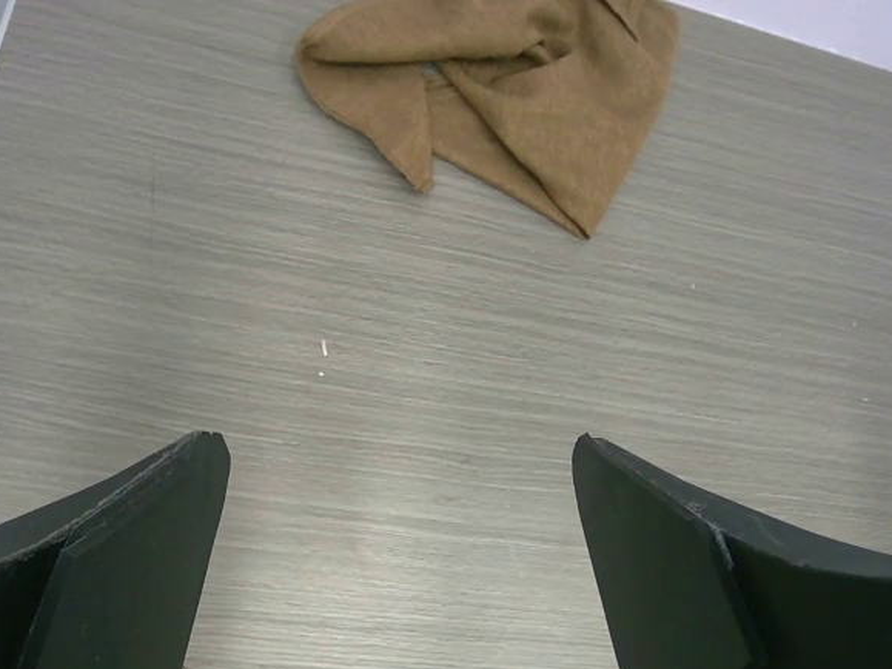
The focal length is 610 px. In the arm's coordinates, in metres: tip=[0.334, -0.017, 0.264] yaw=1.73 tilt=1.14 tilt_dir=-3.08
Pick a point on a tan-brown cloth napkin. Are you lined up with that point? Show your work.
Tan-brown cloth napkin: at (546, 96)
Spot straight below the gripper: (322, 497)
Gap right in the image ≈ 0.147 m
Gap up in the image ≈ 0.285 m
Image right, in the arm's axes = (cos(yaw), sin(yaw)) = (cos(1.73), sin(1.73)) = (-0.159, 0.987)
Image up, in the arm's axes = (-sin(yaw), cos(yaw)) = (-0.987, -0.159)
Move = gap right × image right + gap up × image up = 0.147 × (-0.159, 0.987) + 0.285 × (-0.987, -0.159) = (-0.305, 0.100) m
Target = tip + move = (0.334, -0.017) + (-0.305, 0.100) = (0.029, 0.083) m
Length of the move = √((-0.305)² + 0.100²) = 0.321 m
Lined up (within 0.02 m)? 0.321 ≥ 0.02, so no
